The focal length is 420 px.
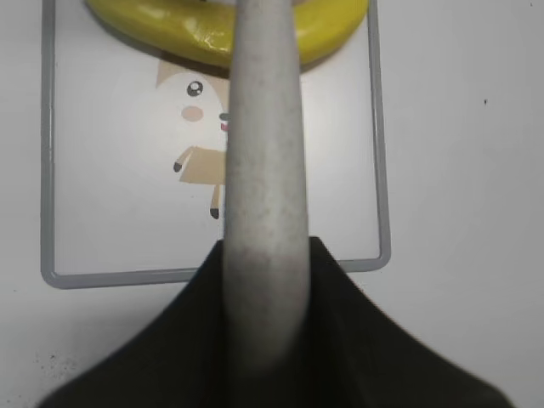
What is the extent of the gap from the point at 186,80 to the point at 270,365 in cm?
22.5

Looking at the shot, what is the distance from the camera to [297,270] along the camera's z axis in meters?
0.091

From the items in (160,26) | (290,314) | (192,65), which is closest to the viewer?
(290,314)

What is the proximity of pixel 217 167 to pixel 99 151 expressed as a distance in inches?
2.92

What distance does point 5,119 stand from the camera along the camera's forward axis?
10.41 inches

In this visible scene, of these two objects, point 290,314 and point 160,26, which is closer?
point 290,314

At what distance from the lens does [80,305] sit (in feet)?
0.862

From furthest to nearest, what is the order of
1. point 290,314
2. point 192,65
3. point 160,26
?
point 192,65 > point 160,26 > point 290,314

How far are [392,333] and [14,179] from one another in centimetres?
26.5

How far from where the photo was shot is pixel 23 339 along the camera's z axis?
25.7cm

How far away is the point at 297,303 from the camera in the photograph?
0.090m

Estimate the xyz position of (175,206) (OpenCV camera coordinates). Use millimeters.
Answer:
(-63, 11, 269)

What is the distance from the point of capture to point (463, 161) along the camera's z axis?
0.965ft

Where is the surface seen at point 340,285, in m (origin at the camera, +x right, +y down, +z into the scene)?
(0.015, 0.021, 0.092)

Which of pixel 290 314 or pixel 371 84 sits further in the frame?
pixel 371 84

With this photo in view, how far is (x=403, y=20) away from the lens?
0.296 meters

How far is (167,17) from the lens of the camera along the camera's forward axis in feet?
0.820

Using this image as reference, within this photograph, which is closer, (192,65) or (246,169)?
(246,169)

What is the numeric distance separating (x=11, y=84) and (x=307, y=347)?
0.871 feet

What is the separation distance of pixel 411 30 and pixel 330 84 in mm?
71

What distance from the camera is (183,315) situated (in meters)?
0.082

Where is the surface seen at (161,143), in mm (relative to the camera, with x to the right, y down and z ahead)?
(-72, -29, 271)

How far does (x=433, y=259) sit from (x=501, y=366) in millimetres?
86
